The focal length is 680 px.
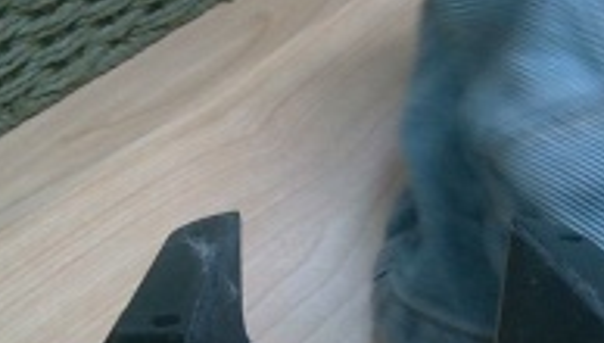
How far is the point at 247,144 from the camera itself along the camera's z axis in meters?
0.240

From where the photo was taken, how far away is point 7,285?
0.671 ft

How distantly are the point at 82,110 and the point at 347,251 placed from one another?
4.50 inches

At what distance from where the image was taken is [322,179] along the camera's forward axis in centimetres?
22.9

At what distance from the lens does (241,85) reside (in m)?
0.261

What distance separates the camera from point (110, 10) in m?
0.256

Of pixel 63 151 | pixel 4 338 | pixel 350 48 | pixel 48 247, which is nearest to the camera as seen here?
pixel 4 338

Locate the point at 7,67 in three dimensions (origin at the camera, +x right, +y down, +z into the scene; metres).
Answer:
(-0.100, -0.035, 0.236)

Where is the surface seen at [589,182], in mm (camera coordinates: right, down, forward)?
(53, 2, 124)

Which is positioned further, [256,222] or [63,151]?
[63,151]

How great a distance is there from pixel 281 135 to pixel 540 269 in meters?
0.159

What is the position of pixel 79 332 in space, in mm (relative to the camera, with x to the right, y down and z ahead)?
(-65, 47, 193)

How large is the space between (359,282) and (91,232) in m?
0.087

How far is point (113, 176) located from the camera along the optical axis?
0.763 ft

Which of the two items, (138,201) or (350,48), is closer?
(138,201)

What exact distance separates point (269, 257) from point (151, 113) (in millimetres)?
78

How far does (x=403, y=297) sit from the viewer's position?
17.0 cm

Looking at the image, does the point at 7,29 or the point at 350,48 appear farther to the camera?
the point at 350,48

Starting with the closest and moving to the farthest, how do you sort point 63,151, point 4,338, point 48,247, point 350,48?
point 4,338 < point 48,247 < point 63,151 < point 350,48

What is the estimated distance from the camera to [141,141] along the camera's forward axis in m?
0.242

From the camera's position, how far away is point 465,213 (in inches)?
6.21

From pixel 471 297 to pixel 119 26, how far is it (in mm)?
172
